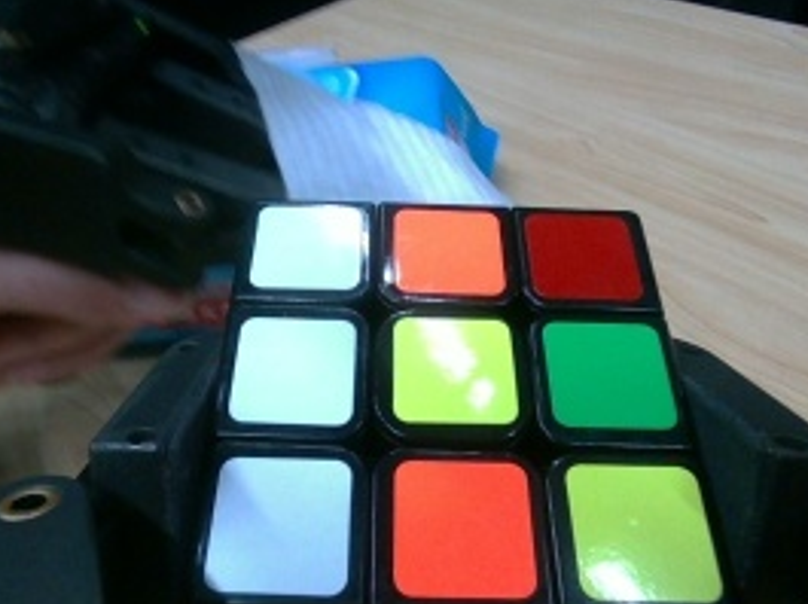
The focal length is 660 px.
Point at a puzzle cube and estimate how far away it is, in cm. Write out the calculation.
Location: (449, 407)
Opposite edges: (214, 439), (693, 439)
Size in pixels = 693 - 214 = 479 px
Actual size ≈ 5.5 cm
Distance = focal length × actual size / size in pixels = 660 × 5.5 / 479 = 7.6 cm
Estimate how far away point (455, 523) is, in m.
0.069
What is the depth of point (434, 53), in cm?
46.0
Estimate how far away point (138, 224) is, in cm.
13.5
